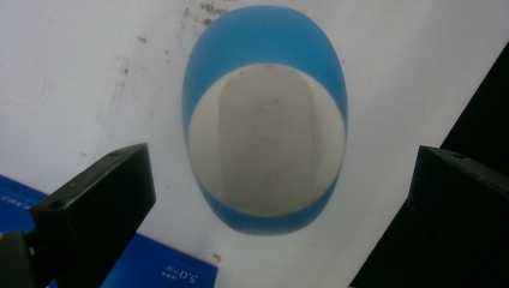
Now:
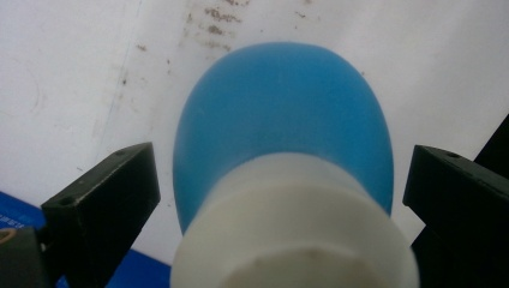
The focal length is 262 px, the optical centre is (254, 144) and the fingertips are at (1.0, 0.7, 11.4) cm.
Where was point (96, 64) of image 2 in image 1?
[100, 54]
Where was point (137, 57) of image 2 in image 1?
[138, 47]
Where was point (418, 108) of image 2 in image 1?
[394, 94]
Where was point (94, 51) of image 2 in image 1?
[98, 42]
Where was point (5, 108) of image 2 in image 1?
[13, 97]
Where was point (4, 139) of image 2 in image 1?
[11, 126]
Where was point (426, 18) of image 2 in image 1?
[399, 11]
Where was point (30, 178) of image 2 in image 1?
[35, 163]
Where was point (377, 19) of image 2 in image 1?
[355, 12]
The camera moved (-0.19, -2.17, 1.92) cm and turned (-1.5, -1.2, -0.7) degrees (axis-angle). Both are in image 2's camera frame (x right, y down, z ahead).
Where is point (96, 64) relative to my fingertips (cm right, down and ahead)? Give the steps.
In image 1: (100, 54)
Lens distortion: small
Without the rotation = (100, 54) rotated by (1.5, 1.2, 0.7) degrees = (107, 46)
Disparity in y = 46 - 64 = -18 px
Pixels from centre = 46 - 144 = -98 px
Depth = (focal length * move down - pixels from centre * move ahead) / disparity = (262 * (-2.17) - (-98) * 1.92) / (-18) = (-568.54 - (-188.16)) / (-18) = -380.38 / (-18) = 21.1 cm
Right of the camera: about -12.9 cm
Down from the camera: about -6.6 cm
Offset = (right, down, depth) - fingertips = (-12.9, -6.6, 21.1) - (1.0, 0.7, 11.4) = (-13.9, -7.3, 9.7) cm
Is that point where the fingertips would close? no
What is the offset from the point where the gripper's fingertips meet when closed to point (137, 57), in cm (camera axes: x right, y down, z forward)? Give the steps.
In image 1: (138, 47)
Lens distortion: small
Without the rotation = (138, 47) rotated by (1.5, 1.2, 0.7) degrees = (145, 39)
Disparity in y = 39 - 57 = -18 px
Pixels from centre = 39 - 144 = -105 px
Depth = (focal length * move down - pixels from centre * move ahead) / disparity = (262 * (-2.17) - (-105) * 1.92) / (-18) = (-568.54 - (-201.6)) / (-18) = -366.94 / (-18) = 20.4 cm
Right of the camera: about -9.2 cm
Down from the camera: about -6.9 cm
Offset = (right, down, depth) - fingertips = (-9.2, -6.9, 20.4) - (1.0, 0.7, 11.4) = (-10.2, -7.6, 9.0) cm
Is that point where the fingertips would close? no
